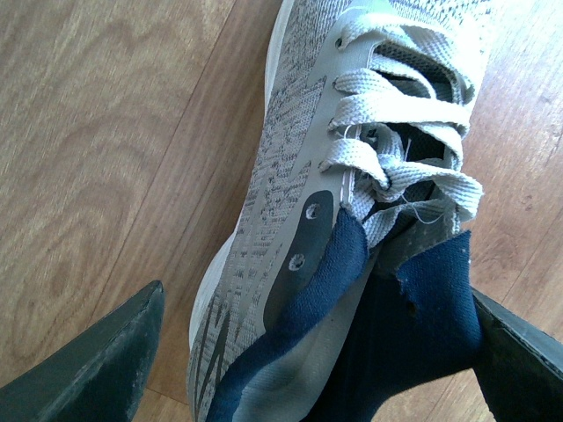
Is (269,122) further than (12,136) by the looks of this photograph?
No

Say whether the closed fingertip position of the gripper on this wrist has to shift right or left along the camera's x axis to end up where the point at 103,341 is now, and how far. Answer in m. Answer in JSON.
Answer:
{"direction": "left", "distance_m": 0.045}

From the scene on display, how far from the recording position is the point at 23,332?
0.660 ft

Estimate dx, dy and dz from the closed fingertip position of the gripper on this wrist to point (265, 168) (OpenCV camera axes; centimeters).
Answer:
(-1.4, -3.9, 2.6)

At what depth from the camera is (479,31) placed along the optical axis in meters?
0.120

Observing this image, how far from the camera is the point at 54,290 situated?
0.198 meters

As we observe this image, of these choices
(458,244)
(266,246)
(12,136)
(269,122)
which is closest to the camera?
(458,244)

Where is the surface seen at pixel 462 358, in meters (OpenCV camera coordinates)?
(0.043, 0.034, 0.083)

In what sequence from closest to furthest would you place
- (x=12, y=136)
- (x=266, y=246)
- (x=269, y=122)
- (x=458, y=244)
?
(x=458, y=244) → (x=266, y=246) → (x=269, y=122) → (x=12, y=136)

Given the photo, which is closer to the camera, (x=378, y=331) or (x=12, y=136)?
(x=378, y=331)

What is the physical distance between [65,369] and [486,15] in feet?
0.525

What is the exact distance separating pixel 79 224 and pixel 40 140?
1.89 inches

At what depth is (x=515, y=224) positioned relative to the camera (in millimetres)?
200

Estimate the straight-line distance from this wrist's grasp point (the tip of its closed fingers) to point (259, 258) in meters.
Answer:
0.019

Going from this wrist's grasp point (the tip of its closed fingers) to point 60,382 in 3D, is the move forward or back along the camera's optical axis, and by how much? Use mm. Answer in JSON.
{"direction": "back", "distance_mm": 39}

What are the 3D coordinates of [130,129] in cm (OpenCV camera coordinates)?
(-8.0, -4.5, 18.4)

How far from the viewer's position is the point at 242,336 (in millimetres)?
102

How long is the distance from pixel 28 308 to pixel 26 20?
0.153 meters

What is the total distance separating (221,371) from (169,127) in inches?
5.11

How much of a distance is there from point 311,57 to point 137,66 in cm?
10.7

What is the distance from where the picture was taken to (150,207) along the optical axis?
19.2 cm

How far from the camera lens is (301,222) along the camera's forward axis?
0.093m

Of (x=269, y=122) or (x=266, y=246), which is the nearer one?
(x=266, y=246)

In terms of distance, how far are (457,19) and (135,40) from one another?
14.9cm

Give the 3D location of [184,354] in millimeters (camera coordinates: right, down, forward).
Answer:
(-58, 84, 209)

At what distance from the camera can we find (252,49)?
182 millimetres

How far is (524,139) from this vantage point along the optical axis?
0.192 meters
